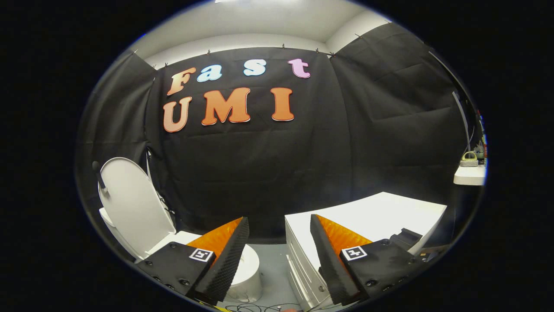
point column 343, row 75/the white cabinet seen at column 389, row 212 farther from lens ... point column 343, row 75
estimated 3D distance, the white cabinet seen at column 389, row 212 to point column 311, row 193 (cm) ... 73
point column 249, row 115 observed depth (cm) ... 96
